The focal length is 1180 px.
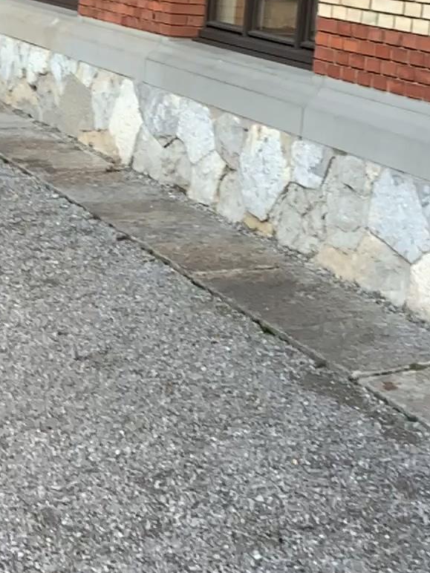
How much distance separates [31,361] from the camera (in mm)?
4373

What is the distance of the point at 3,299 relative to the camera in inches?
196

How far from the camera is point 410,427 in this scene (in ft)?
13.0

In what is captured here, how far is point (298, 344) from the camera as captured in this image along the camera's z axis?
4677mm

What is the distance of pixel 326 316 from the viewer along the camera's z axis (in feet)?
16.3

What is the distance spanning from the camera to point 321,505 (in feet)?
11.2

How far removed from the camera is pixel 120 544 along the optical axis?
3.16 m
